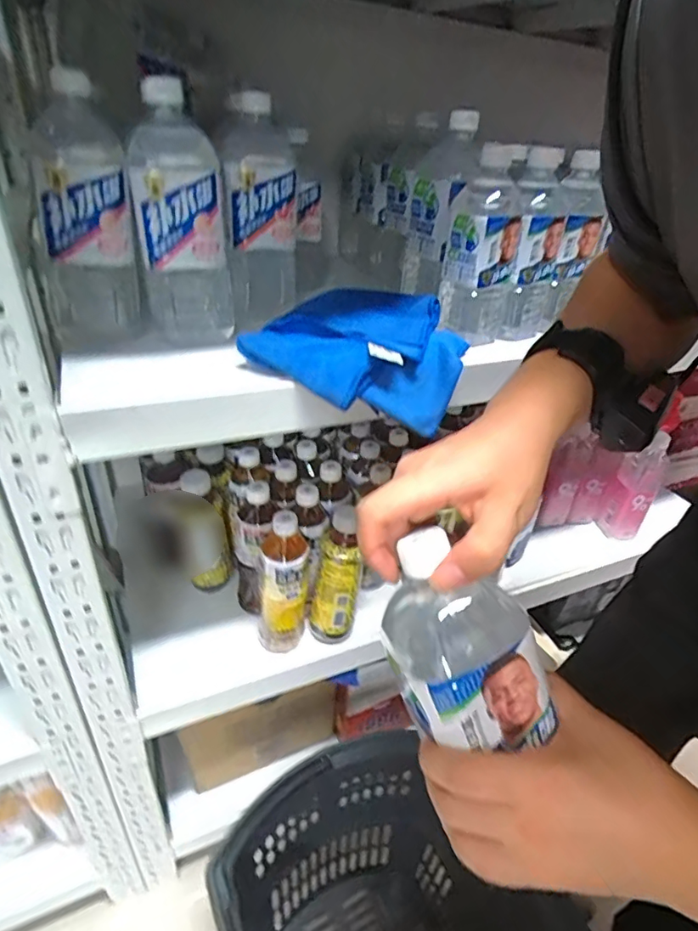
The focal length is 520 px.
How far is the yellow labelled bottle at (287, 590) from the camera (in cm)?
69.7
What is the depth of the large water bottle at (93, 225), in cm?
49.8
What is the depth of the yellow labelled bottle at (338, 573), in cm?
71.6
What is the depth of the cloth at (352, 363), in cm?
54.5
